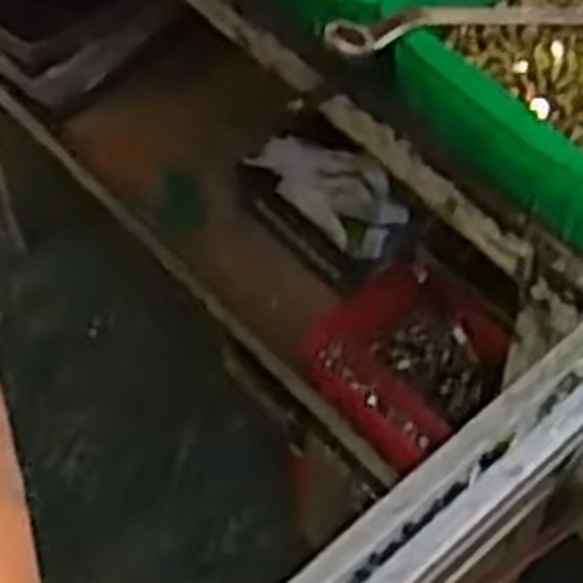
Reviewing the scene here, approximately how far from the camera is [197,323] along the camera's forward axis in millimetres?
1524

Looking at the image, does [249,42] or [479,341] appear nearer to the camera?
[249,42]

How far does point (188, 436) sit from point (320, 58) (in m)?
0.793

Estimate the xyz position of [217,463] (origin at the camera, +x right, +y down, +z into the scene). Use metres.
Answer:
(-0.083, 0.194, 1.457)

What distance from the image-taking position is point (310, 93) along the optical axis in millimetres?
751

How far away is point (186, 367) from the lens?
150.3 centimetres

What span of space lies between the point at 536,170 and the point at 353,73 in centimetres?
12.9

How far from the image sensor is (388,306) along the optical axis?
1066 millimetres

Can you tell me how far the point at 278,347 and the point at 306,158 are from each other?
0.561ft

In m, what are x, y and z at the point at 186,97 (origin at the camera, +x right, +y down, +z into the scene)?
(-0.099, -0.183, 1.201)

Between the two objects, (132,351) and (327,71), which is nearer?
(327,71)

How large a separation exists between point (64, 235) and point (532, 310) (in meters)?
0.973

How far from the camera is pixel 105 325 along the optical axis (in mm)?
1546

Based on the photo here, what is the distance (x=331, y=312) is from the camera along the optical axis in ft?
3.616

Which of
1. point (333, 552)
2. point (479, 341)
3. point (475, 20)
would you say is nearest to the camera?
point (333, 552)

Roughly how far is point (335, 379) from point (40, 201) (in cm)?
66.7

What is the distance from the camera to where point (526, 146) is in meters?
0.654

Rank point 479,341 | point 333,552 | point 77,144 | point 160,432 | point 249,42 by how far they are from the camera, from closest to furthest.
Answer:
point 333,552, point 249,42, point 479,341, point 77,144, point 160,432

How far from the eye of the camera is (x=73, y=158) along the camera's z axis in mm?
1245

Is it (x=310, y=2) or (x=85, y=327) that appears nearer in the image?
(x=310, y=2)

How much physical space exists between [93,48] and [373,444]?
0.446 metres

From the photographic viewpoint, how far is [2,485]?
34.2cm

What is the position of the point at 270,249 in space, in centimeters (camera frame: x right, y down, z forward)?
(-1.9, -3.9, 117.4)
